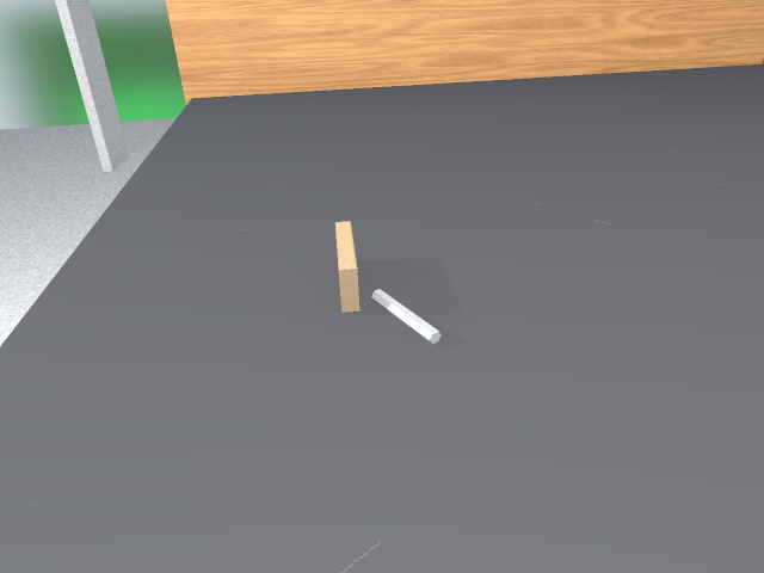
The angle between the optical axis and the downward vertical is 61 deg.
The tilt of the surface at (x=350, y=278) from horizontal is 90 deg.
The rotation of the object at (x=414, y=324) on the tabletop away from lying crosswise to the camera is 57 deg.
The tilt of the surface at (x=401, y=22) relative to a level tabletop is 90 deg.
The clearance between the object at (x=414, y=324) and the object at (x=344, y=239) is 0.7 centimeters.
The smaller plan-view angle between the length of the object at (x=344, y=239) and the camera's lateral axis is 84 deg.
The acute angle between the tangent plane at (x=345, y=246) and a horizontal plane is 0 deg.
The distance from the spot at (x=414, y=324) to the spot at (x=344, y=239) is 7.1 centimeters.
